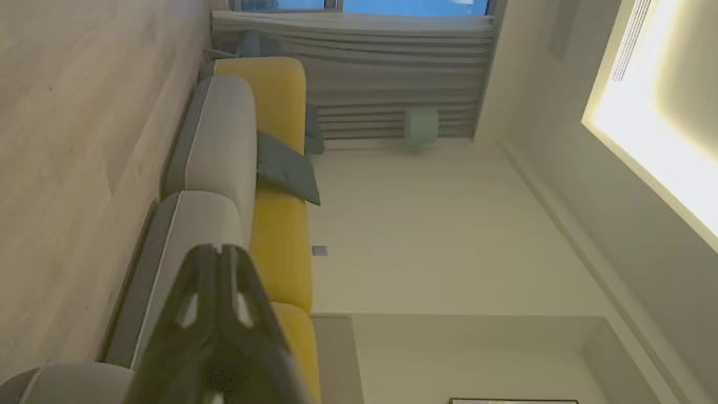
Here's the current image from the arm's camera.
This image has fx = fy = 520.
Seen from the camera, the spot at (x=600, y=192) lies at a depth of 3.8 meters.
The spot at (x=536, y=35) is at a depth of 4.4 meters.
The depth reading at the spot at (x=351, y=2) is 4.4 meters.
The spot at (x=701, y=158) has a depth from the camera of 3.4 meters.
